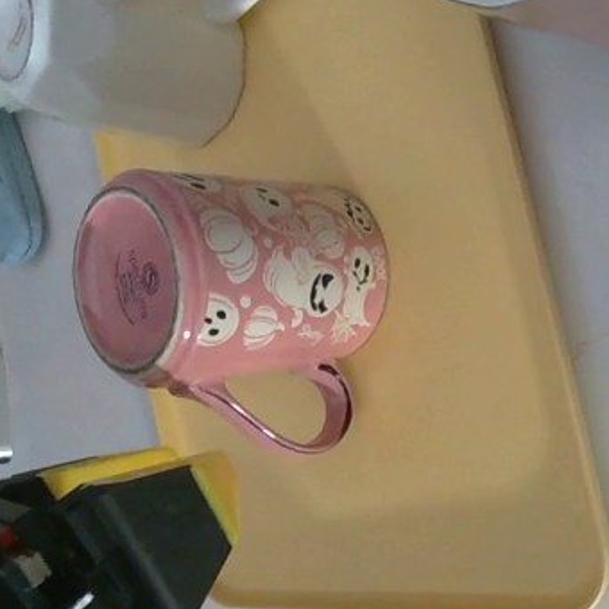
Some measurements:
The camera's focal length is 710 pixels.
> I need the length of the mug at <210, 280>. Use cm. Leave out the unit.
13.3
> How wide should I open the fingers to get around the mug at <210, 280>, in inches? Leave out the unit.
3.6
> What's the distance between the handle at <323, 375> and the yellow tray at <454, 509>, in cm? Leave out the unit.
8.7
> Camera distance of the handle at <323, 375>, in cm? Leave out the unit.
34.1
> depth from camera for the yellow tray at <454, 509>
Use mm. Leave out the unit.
318
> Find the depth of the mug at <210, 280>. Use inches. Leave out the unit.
9.9
